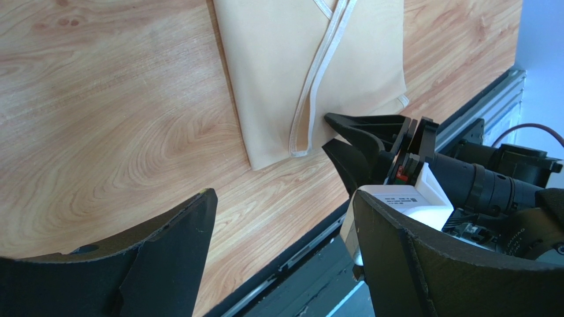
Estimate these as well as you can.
(1) Exercise: find the lateral displacement from the fingertips to the napkin at (267, 112). Tell me briefly.
Solution: Just about 18 mm to the left.
(2) Compute the distance along the gripper's forward axis from the finger tips to the napkin at (267, 112). Tell me briefly.
Solution: 123 mm more.
